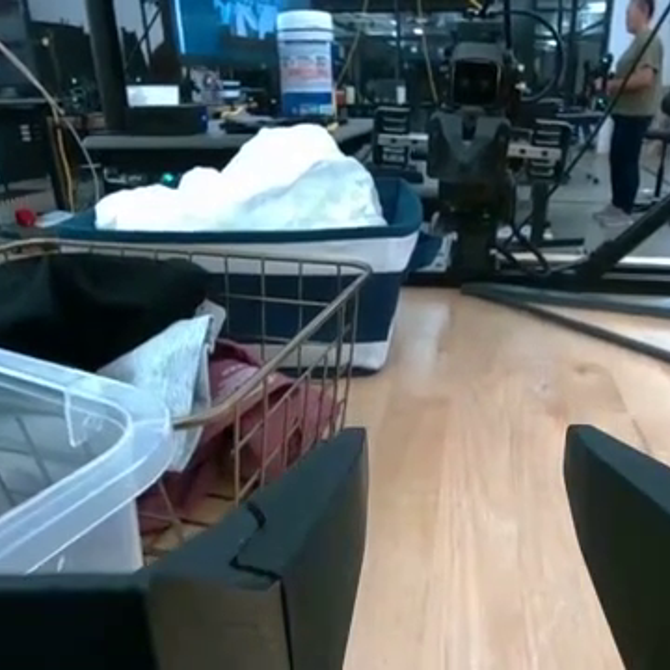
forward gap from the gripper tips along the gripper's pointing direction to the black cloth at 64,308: 23.1 cm
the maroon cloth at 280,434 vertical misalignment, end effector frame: 11.8 cm down
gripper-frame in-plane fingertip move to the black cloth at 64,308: 20.7 cm to the left and 4.4 cm down
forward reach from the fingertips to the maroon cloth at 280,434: 21.8 cm
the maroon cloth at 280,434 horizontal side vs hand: Left
